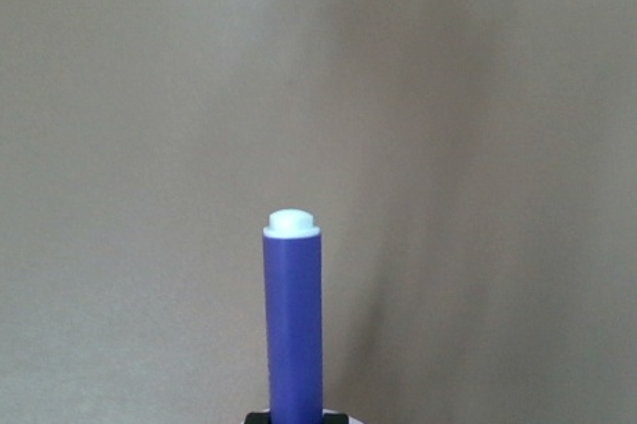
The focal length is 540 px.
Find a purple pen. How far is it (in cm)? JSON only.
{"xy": [291, 237], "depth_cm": 13.1}
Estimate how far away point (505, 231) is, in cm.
32.4
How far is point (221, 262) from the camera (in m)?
0.298
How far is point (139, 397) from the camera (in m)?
0.277
